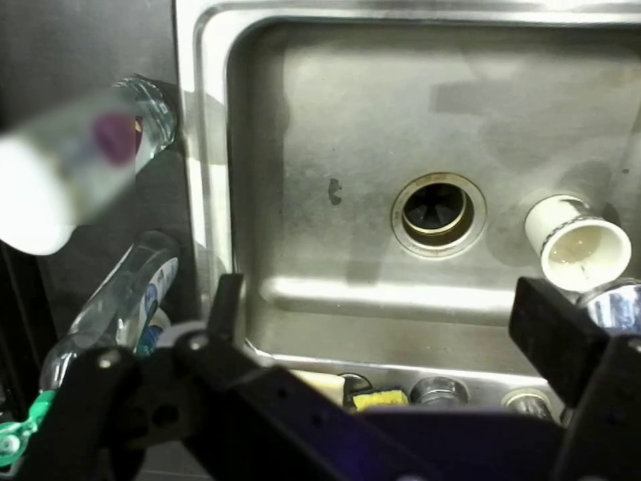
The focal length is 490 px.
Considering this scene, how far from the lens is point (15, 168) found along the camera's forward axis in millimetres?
251

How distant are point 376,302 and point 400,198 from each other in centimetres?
14.7

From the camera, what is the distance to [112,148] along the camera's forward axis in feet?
1.085

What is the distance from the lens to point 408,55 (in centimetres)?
53.5

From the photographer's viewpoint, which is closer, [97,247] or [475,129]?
[97,247]

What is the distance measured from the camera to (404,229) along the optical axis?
0.641m

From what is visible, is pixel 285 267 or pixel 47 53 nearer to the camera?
pixel 47 53

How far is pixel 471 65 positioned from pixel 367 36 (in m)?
0.116

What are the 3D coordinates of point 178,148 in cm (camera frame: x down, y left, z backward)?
(-8.9, 13.7, -46.4)

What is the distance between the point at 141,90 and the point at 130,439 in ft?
1.227

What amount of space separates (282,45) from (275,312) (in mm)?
327

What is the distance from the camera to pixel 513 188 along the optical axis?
1.970 feet

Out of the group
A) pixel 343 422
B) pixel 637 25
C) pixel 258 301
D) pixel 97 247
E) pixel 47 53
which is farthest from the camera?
pixel 258 301

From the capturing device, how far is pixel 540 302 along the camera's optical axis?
0.147 m

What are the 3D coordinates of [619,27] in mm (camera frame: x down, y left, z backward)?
(-170, -237, -406)

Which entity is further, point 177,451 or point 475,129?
point 177,451

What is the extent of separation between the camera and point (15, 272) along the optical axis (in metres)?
0.504

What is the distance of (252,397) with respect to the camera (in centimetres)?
8.7

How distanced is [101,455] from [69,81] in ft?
1.472

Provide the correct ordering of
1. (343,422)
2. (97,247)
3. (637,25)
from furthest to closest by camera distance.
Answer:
(97,247)
(637,25)
(343,422)

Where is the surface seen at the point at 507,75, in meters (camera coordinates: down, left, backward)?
(-0.177, -0.199, -0.540)

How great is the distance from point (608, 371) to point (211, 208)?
0.423 metres

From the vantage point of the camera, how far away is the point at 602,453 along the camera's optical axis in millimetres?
77
